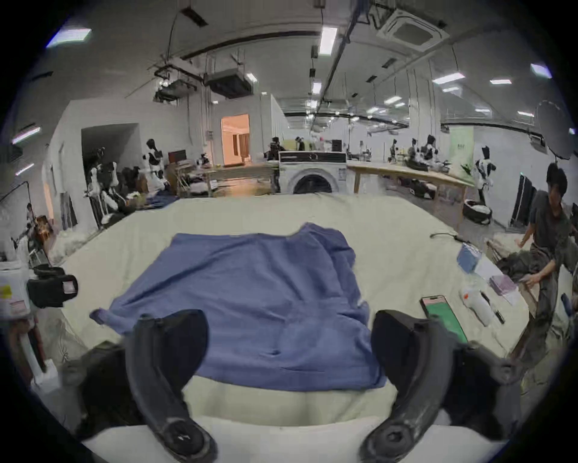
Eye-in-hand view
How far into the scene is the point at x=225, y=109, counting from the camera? 501.0 centimeters.
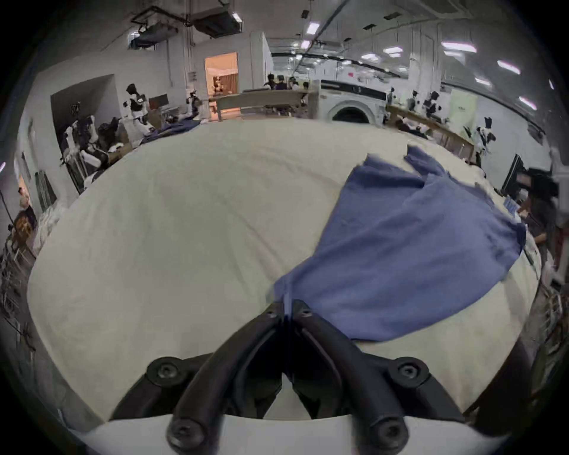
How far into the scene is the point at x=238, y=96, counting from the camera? 103.9 centimeters.
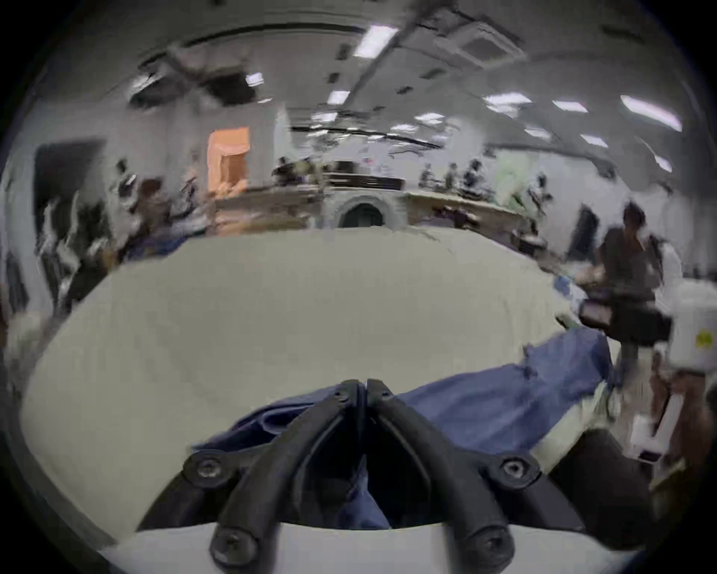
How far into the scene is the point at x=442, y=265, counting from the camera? 67.1 centimeters.
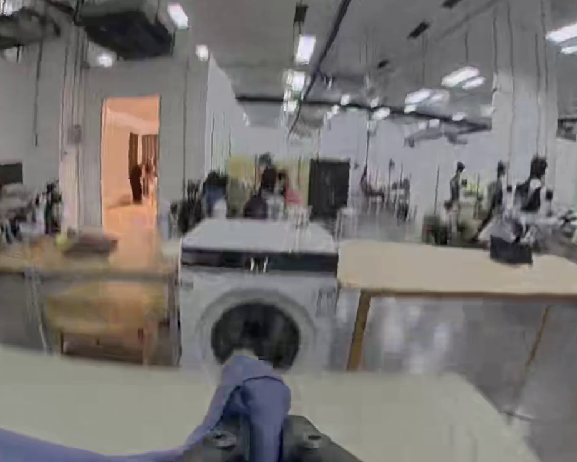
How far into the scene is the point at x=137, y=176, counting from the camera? 595.5 centimeters.
